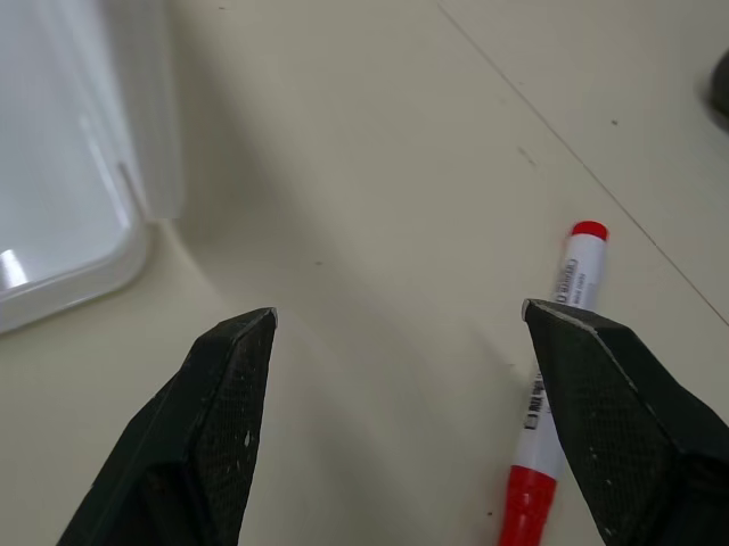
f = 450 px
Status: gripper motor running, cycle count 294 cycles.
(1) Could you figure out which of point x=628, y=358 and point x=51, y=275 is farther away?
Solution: point x=51, y=275
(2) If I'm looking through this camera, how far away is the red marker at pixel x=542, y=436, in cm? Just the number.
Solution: 14
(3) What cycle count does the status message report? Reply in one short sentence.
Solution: The reported count is 294 cycles.
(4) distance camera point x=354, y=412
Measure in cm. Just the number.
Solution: 13
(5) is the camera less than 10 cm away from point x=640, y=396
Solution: Yes
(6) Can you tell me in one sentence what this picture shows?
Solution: Two dark gripper fingers reach over a pale surface where a white marker with red ends lies, with part of a white plastic container at the upper left.
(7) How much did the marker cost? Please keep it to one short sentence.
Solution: I can't tell its price from the photo.
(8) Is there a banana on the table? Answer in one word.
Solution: No
